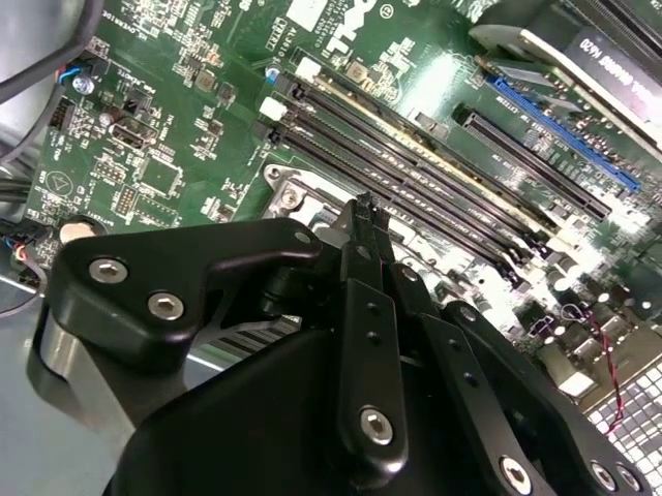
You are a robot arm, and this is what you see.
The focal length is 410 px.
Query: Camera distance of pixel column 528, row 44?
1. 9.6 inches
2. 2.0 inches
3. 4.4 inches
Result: 3.
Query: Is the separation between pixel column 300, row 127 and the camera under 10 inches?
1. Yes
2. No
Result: 1.
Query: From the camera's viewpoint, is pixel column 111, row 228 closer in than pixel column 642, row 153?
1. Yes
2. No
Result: 2.
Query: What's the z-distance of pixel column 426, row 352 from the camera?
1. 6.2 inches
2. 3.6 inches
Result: 2.
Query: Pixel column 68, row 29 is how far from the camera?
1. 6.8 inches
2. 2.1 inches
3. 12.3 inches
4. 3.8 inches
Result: 1.
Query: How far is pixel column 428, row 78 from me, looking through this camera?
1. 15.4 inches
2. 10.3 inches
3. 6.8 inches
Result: 3.
